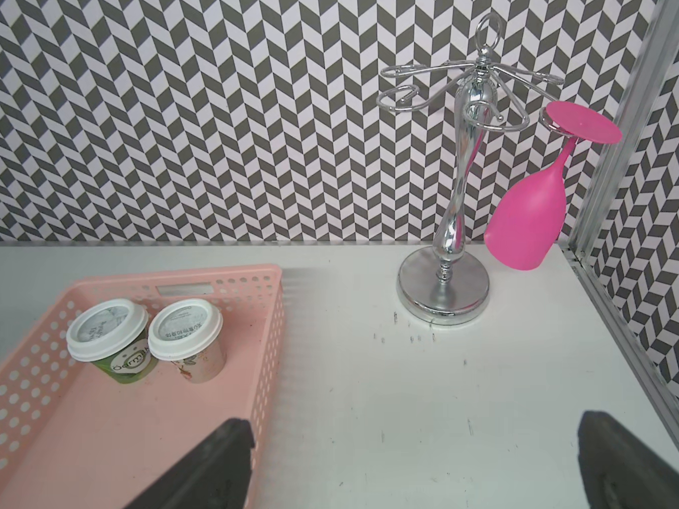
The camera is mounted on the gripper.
1. does the yogurt tub located at <108, 331> fall within 19 centimeters of gripper tips
no
2. How far are the tips of the gripper jaws from the chrome stand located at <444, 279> (cm)?
43.9
